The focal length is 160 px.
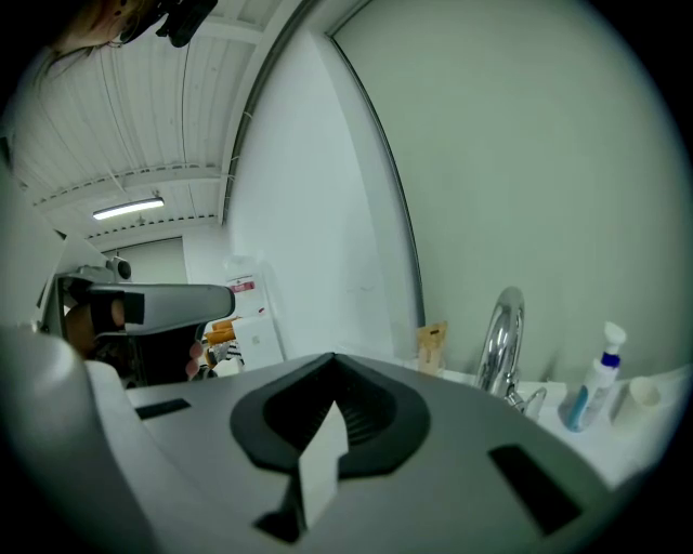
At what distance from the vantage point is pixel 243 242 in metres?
1.809

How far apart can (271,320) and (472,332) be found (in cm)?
117.7

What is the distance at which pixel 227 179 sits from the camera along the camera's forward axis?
6.508ft

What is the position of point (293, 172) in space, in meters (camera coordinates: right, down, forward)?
(-0.224, -0.461, 0.648)

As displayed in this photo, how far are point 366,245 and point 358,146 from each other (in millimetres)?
298

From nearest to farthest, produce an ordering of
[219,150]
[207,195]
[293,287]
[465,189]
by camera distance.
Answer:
[465,189] < [293,287] < [219,150] < [207,195]

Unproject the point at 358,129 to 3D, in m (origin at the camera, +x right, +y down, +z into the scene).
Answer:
(0.048, -0.470, 0.422)

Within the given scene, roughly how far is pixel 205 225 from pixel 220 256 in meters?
0.868

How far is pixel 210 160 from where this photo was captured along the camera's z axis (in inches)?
64.01

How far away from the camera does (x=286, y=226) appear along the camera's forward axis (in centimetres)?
77.9

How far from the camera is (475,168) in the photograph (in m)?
0.304

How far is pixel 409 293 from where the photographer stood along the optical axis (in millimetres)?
493

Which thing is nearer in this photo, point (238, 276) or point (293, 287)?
point (293, 287)

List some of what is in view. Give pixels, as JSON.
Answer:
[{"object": "faucet", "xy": [500, 341]}]

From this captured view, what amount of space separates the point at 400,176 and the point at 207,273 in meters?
4.197

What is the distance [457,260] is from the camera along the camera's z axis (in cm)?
39.1

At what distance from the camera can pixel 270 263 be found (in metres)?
1.066

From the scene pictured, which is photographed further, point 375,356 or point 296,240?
point 296,240
